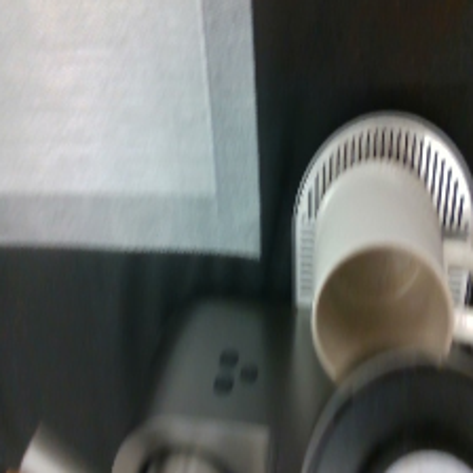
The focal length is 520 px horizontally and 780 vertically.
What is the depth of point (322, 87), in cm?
42.5
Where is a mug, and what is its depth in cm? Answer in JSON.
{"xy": [381, 260], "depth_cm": 43.9}
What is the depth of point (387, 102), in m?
0.420
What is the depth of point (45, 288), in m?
0.553
